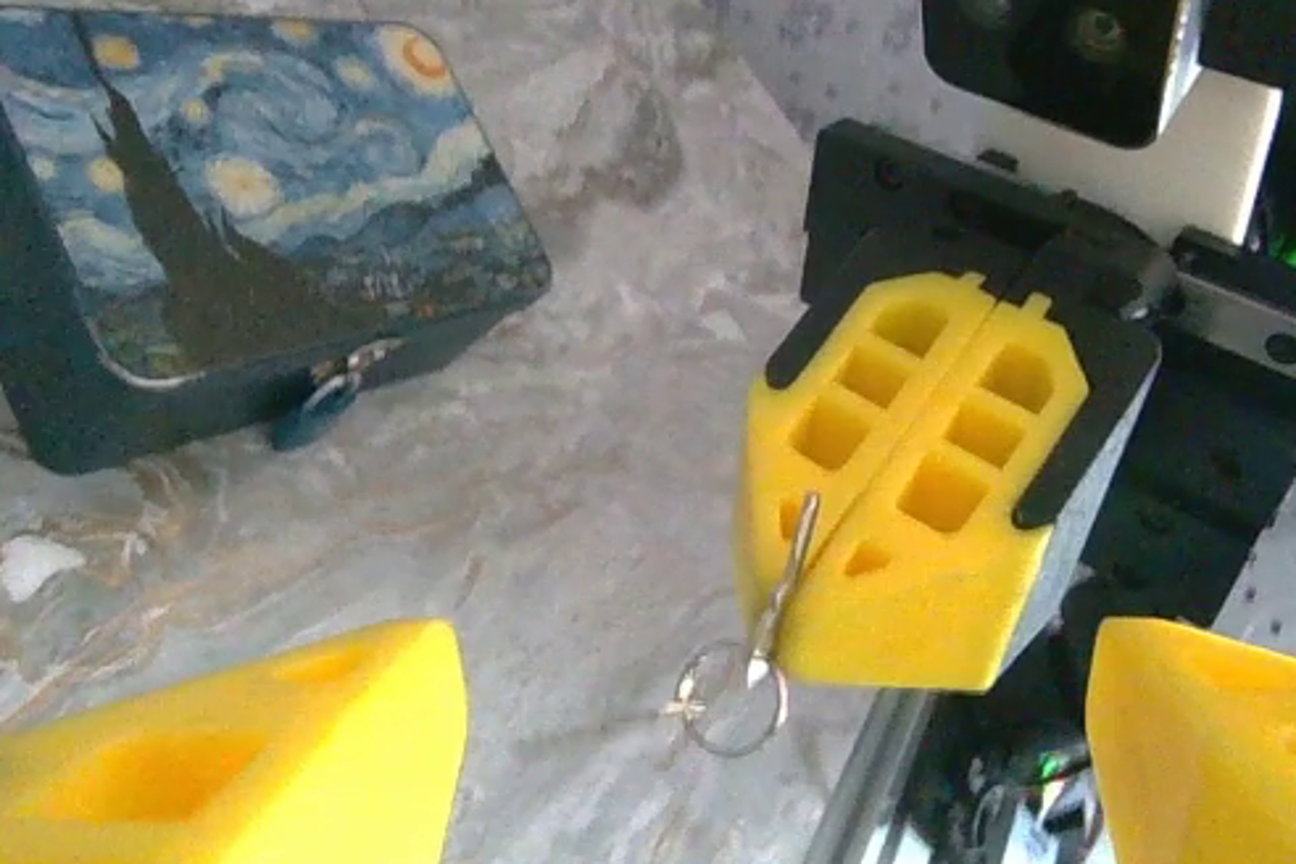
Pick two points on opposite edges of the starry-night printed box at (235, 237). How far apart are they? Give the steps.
True span: about 13.8 cm
Edge pixels: (166, 17), (290, 409)
Span in the image = sqrt((290 - 166)^2 + (409 - 17)^2) = 411 px
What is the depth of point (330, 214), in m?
0.354
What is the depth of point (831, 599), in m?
0.139
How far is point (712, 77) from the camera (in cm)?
74.4
